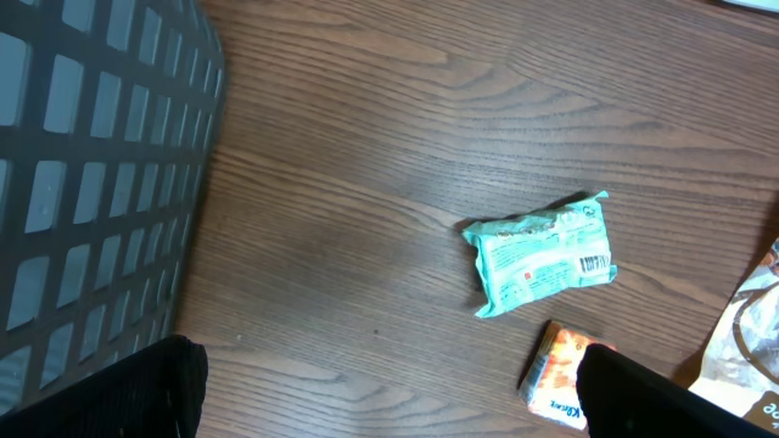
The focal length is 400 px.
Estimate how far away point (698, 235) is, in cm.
33.9
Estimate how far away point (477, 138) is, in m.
0.33
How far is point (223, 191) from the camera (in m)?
0.33
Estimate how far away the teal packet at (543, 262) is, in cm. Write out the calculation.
Real size ~ 6.8 cm
Opposite edges: (532, 213), (551, 294)
Size in pixels = sqrt((551 - 532)**2 + (294 - 213)**2) = 83 px
Depth = focal length * real size / size in pixels = 400 * 6.8 / 83 = 32.8 cm
